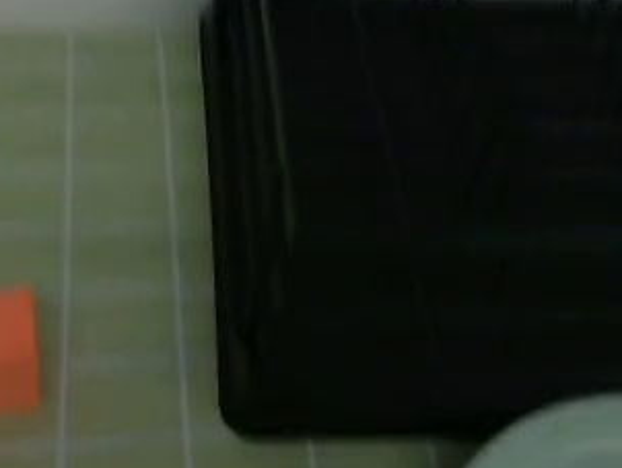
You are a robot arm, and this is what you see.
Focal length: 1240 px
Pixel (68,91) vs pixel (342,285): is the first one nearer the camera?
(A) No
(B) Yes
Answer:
(A)
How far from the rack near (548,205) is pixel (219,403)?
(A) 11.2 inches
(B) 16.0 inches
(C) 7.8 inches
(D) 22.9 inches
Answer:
(C)
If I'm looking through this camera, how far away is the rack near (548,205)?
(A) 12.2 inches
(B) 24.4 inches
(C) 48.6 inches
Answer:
(B)
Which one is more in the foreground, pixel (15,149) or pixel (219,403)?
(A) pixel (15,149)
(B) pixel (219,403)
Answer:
(B)
